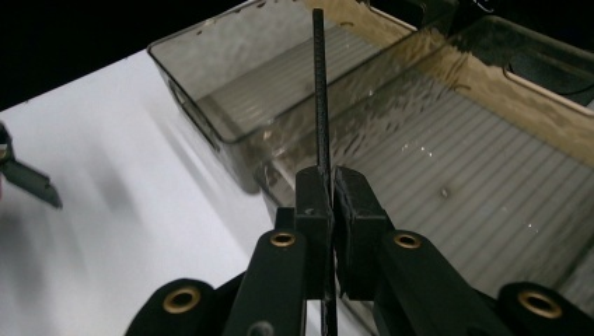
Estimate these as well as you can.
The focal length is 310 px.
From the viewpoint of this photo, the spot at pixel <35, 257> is 256 mm away.
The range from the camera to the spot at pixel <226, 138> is 313 mm.
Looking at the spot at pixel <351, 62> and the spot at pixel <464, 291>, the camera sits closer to the spot at pixel <464, 291>.
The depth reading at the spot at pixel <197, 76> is 333 mm.
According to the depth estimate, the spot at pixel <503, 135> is 285 mm from the camera.
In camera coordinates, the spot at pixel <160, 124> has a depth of 334 mm.
